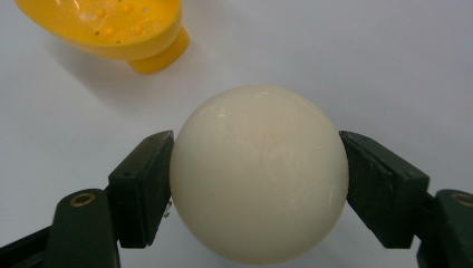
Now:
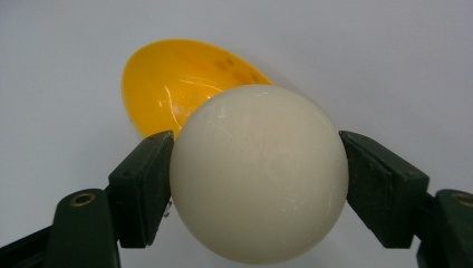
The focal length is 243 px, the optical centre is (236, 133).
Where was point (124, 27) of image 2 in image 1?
out of view
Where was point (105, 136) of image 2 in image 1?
[25, 65]
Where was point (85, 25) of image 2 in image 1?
out of view
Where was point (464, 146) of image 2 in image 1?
[360, 13]
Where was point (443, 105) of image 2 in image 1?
out of view
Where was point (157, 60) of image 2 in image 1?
out of view
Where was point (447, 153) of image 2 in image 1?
[346, 21]
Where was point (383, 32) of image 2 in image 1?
out of view
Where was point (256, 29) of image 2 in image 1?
out of view
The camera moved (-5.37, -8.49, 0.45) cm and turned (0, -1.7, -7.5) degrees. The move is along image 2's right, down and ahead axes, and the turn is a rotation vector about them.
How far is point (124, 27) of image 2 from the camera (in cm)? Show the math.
Same point in image 1: out of view, so can't triangulate
Depth by eye ≈ 24.4 cm
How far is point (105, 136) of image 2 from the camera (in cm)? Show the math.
Same point in image 1: (25, 65)
Lens distortion: small
Without the rotation = (25, 65) rotated by (0, 1.7, 7.5) degrees = (48, 41)
Shift in y = 41 - 136 = -95 px
Pixels from centre = 41 - 133 = -92 px
Depth = (focal length * move down - pixels from centre * move ahead) / shift = (243 * (-8.49) - (-92) * 0.45) / (-95) = (-2063.07 - (-41.4)) / (-95) = -2021.67 / (-95) = 21.3 cm
